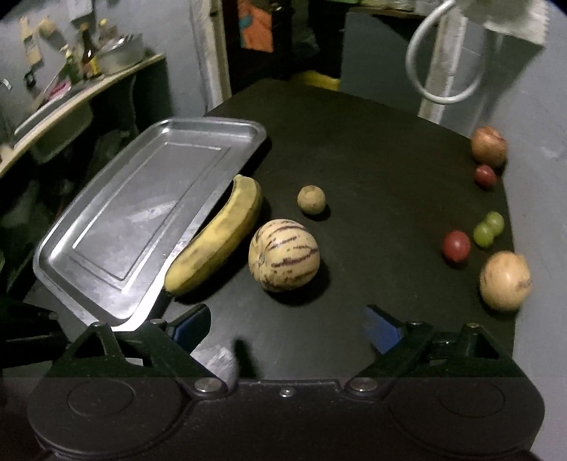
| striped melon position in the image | x=283, y=256 |
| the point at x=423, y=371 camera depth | 2.2 in. |
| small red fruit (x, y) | x=486, y=177 |
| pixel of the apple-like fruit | x=488, y=146 |
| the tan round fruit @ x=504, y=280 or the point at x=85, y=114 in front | The tan round fruit @ x=504, y=280. |
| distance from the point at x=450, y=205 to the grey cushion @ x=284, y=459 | No grey cushion visible. |
